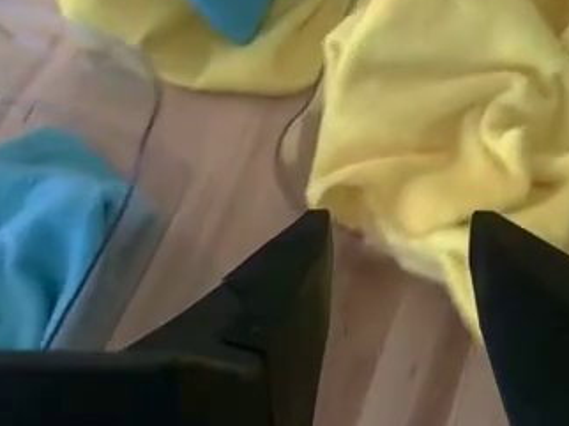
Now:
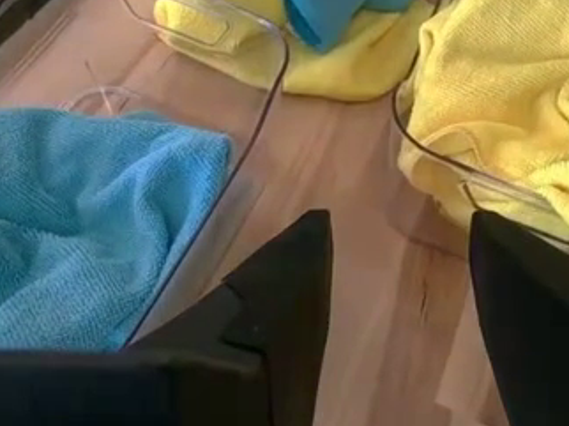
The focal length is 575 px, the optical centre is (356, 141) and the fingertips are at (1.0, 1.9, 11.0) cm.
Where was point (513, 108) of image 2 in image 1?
[430, 136]
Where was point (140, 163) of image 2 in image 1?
[12, 223]
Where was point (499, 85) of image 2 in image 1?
[412, 110]
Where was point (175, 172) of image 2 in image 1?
[48, 234]
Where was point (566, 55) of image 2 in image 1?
[493, 68]
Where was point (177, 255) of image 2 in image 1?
[58, 324]
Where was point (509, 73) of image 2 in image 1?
[425, 94]
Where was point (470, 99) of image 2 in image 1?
[378, 130]
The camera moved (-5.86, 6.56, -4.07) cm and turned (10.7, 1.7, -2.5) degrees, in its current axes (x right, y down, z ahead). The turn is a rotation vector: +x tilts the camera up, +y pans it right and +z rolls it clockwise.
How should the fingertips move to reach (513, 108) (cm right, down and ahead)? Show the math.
Same point in image 1: (430, 136)
Lens distortion: small
With the camera's turn undone = (430, 136) rotated by (-10.7, -1.7, 2.5) degrees = (412, 247)
Shift in y = 247 - 108 = 139 px
Pixels from centre = 247 - 141 = 106 px
Depth = (focal length · move down - pixels from centre · move ahead) / shift = (575 · 6.56 - 106 · (-4.07)) / 139 = (3772 - (-431.42)) / 139 = 4203.42 / 139 = 30.2 cm
Right of the camera = (x - centre x) · depth / focal length = (513 - 356) · 30.2 / 575 = 8.2 cm
Down from the camera = (y - centre y) · depth / focal length = (108 - 141) · 30.2 / 575 = -1.7 cm
From the fingertips = (right, down, depth) - fingertips = (8.2, -1.7, 30.2) - (1.0, 1.9, 11.0) = (7.2, -3.6, 19.2) cm
Would closing now pinch that exact spot? no
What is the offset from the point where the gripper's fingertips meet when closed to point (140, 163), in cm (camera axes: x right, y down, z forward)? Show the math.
Same point in image 1: (12, 223)
Lens distortion: small
With the camera's turn undone = (12, 223) rotated by (-10.7, -1.7, 2.5) degrees = (-33, 323)
Shift in x = -33 - 140 = -173 px
Pixels from centre = -33 - 356 = -389 px
Depth = (focal length · move right - pixels from centre · move ahead) / shift = (575 · (-5.86) - (-389) · (-4.07)) / (-173) = (-3369.5 - 1583.23) / (-173) = -4952.73 / (-173) = 28.6 cm
Right of the camera = (x - centre x) · depth / focal length = (140 - 356) · 28.6 / 575 = -10.7 cm
Down from the camera = (y - centre y) · depth / focal length = (163 - 141) · 28.6 / 575 = 1.1 cm
From the fingertips = (right, down, depth) - fingertips = (-10.7, 1.1, 28.6) - (1.0, 1.9, 11.0) = (-11.7, -0.8, 17.6) cm
Would closing now pinch that exact spot? no
